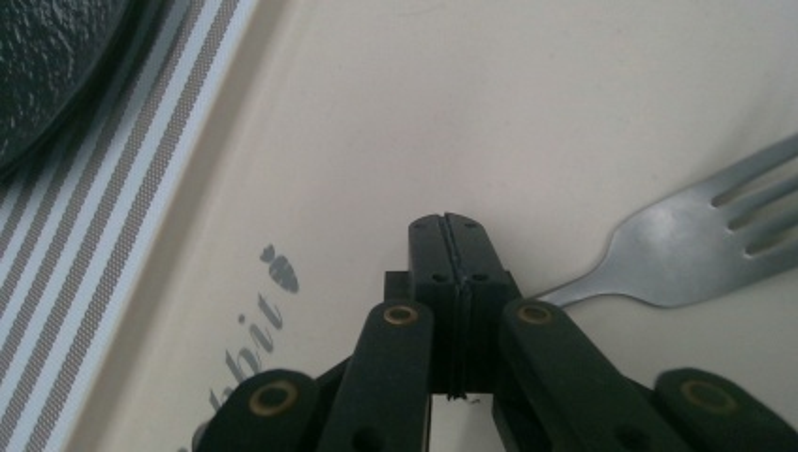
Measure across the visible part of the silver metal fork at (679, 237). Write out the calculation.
Actual span ≈ 2.4 cm
Endpoints: (660, 200), (710, 299)
Span in pixels = √((710 − 660)² + (299 − 200)²) = 111 px
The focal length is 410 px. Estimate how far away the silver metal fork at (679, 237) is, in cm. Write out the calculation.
Distance = focal length × actual span / span in pixels = 410 × 2.4 / 111 = 8.9 cm
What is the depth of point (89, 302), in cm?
17.0
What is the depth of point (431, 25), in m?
0.13
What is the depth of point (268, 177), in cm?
14.5
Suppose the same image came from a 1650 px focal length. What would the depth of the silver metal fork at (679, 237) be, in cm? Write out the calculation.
Distance = focal length × actual span / span in pixels = 1650 × 2.4 / 111 = 35.7 cm
